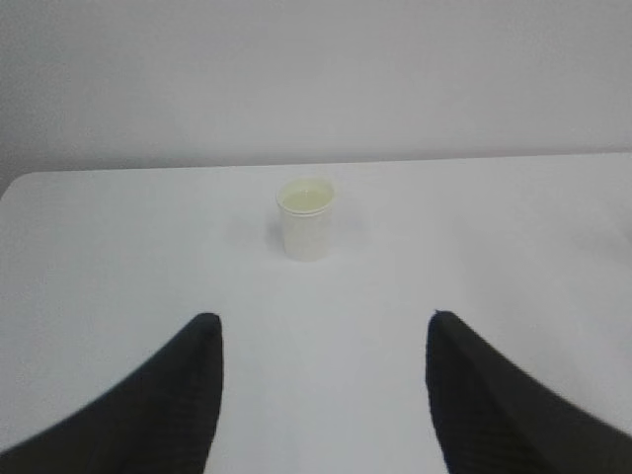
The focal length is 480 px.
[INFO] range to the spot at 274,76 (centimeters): 69.8
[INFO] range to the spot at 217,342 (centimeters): 11.5
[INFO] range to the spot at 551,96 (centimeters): 74.3
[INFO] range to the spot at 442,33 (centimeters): 66.7
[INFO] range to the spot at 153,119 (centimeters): 73.8
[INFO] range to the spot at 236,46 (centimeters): 66.7
